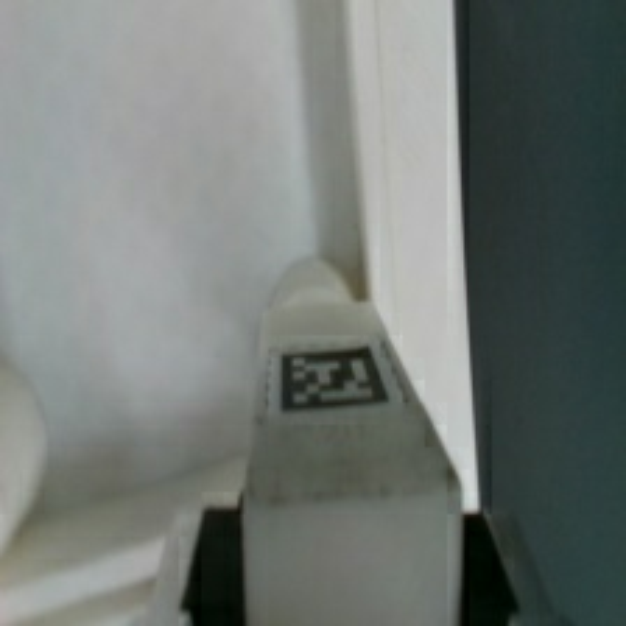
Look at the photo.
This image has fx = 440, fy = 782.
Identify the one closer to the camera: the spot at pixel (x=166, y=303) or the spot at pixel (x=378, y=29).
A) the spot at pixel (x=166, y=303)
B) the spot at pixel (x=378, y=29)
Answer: B
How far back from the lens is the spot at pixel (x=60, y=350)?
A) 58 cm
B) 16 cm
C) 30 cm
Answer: B
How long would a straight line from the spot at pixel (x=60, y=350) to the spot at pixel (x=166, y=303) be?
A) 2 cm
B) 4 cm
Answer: B
